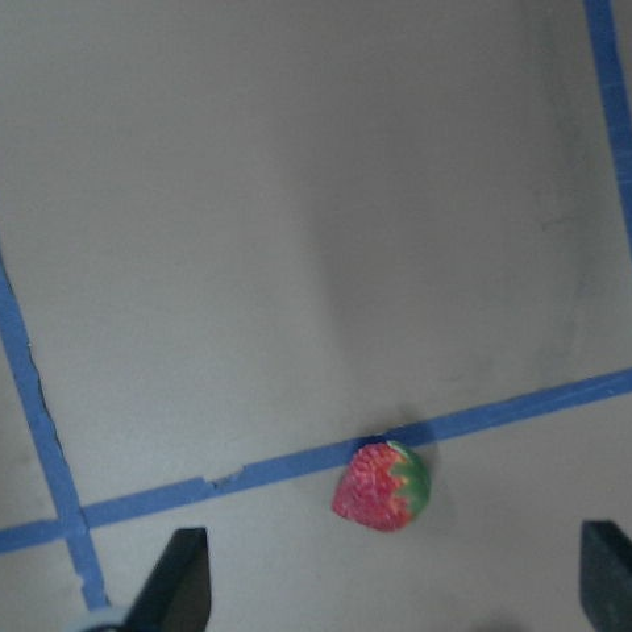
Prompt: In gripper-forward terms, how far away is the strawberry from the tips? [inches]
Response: 2.3 inches

